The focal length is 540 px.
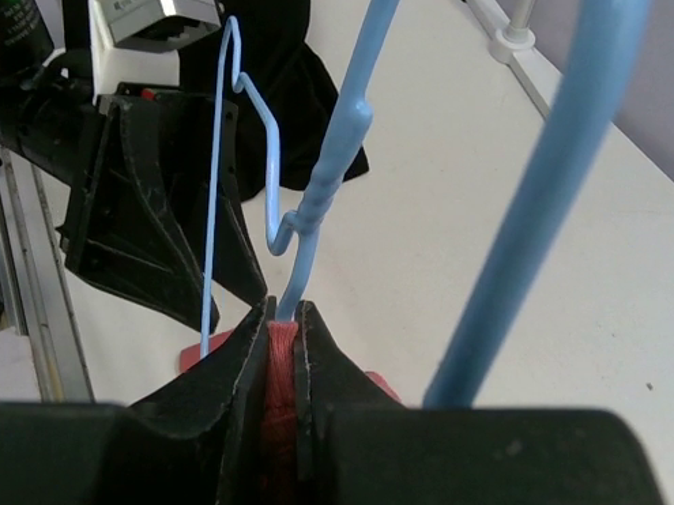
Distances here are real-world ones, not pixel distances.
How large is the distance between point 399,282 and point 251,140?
0.233 meters

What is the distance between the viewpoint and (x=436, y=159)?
66.1 centimetres

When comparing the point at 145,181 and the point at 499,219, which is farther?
the point at 499,219

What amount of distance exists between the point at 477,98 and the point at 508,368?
0.381 metres

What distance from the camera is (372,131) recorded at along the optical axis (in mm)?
679

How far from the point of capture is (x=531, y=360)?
526 mm

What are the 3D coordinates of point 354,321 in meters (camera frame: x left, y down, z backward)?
(-0.017, 0.069, -0.533)

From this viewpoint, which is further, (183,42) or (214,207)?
(214,207)

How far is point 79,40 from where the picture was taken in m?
0.362

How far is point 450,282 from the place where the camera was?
1.860 ft

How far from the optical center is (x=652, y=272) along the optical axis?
1.951 ft

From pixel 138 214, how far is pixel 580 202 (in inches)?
21.34

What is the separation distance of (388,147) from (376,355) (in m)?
0.275

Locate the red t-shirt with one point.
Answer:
[279,415]

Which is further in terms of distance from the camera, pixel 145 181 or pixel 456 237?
pixel 456 237

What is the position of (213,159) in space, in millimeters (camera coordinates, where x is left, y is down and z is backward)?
(72, -54, -307)

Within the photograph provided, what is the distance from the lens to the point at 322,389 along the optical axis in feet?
0.283

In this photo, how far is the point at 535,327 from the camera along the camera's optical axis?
0.546 m
